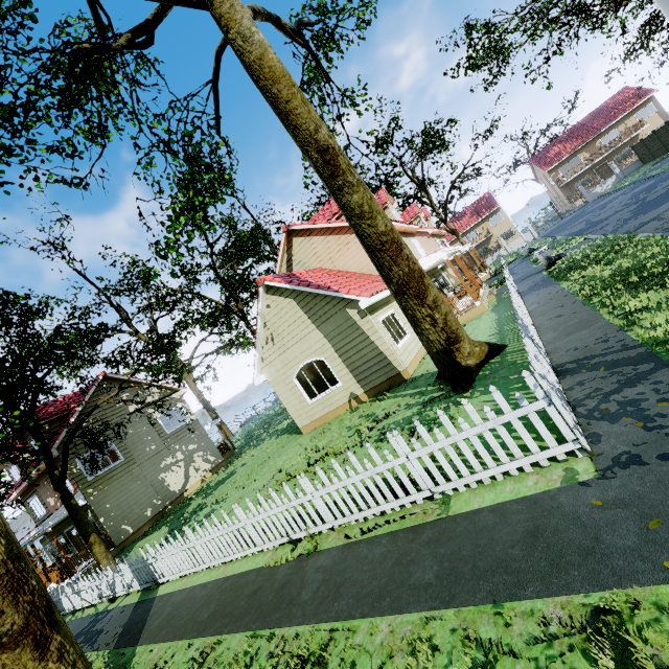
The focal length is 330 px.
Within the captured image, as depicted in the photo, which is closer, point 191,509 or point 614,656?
point 614,656

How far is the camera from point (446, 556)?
3729 millimetres

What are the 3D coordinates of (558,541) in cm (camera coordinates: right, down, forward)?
(206, 191, 308)

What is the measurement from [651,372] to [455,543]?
3.36m

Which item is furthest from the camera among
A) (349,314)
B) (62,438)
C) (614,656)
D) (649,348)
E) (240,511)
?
(62,438)

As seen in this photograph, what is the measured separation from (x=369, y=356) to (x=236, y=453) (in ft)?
62.0

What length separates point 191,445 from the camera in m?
23.4

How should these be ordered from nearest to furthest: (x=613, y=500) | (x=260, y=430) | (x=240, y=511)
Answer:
(x=613, y=500) < (x=240, y=511) < (x=260, y=430)

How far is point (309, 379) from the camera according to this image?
1448 cm

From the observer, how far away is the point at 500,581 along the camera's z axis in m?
3.07

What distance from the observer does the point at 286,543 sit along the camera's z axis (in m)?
6.44

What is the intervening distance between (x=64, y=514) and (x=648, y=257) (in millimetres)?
25548

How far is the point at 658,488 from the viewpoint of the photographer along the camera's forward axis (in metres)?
2.97

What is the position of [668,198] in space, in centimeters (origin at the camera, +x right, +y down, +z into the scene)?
(1413, -577, 1416)

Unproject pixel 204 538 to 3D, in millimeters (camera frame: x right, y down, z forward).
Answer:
(-2915, 4577, 7492)

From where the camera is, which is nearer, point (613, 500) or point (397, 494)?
point (613, 500)

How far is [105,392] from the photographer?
21.1 meters

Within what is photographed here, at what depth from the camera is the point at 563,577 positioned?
277 cm

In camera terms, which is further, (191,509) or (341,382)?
(191,509)

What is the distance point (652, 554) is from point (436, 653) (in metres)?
1.90

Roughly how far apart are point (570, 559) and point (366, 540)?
281cm

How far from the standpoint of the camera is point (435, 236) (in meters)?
31.4

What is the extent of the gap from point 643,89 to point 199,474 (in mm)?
66735
